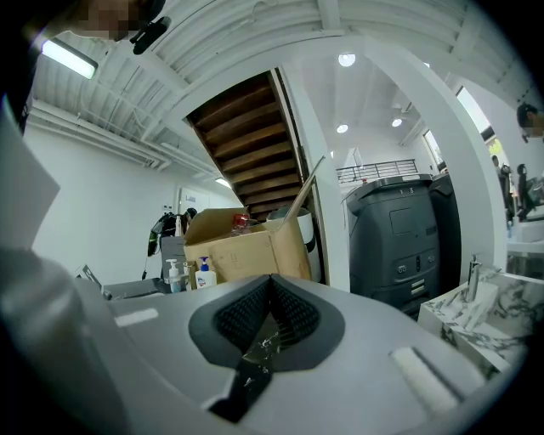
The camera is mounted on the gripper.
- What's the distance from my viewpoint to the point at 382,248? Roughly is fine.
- 54 cm
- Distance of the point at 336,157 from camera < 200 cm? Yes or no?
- No
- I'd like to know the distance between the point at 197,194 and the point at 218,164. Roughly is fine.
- 139 cm
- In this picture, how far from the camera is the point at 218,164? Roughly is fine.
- 192 cm
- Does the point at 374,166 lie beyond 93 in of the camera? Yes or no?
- Yes
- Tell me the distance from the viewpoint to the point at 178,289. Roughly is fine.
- 49 cm
